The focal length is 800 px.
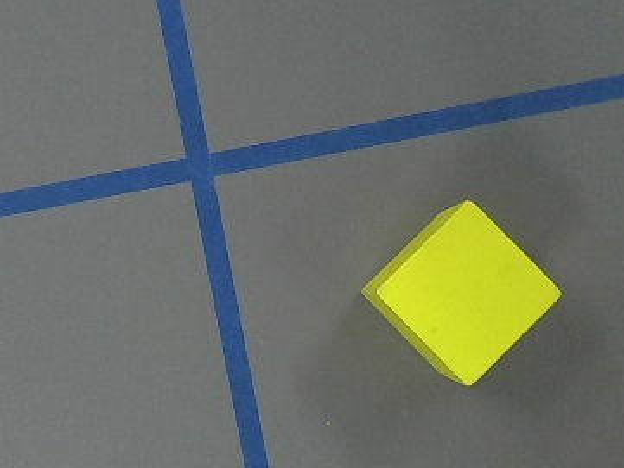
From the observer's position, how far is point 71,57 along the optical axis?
341mm

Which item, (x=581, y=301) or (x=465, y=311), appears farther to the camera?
(x=581, y=301)

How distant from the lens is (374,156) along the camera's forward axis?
1.138ft

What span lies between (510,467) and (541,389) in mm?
36

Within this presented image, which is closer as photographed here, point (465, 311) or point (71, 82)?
point (465, 311)

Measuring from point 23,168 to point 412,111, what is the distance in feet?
0.548

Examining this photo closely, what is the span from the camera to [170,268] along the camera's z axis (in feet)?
1.110

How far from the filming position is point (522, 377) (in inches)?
13.61

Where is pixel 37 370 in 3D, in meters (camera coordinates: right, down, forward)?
(-0.117, 0.058, 0.332)

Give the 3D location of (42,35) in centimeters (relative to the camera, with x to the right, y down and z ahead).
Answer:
(-11.4, -8.4, 34.1)

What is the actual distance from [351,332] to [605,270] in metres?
0.112

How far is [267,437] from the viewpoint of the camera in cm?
33.7

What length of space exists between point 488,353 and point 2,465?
0.676 ft

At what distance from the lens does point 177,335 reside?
337 millimetres

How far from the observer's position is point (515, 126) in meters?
0.351

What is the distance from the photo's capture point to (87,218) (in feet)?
1.107

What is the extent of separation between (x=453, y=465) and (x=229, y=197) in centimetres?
15.0

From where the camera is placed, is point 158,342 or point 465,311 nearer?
point 465,311

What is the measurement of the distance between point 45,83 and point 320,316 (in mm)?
153

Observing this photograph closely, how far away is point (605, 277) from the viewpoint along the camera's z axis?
35.0 centimetres

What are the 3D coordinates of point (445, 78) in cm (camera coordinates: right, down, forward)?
(5.6, -6.6, 35.1)
